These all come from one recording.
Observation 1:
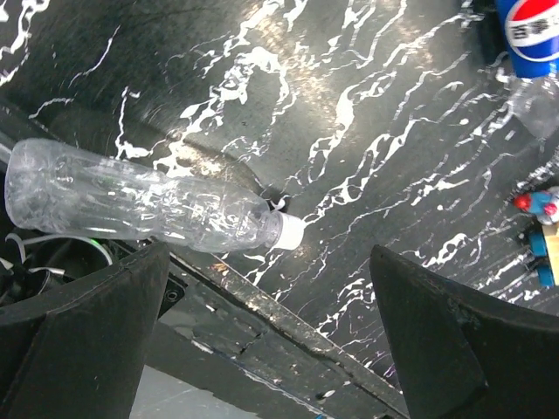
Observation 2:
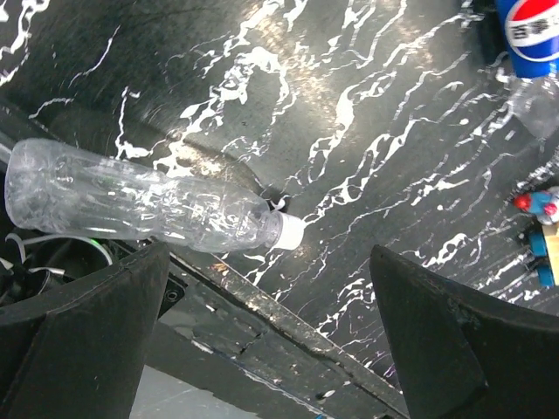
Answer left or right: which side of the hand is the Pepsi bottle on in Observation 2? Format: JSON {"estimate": "right"}
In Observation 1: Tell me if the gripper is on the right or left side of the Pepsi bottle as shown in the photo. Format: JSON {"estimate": "left"}
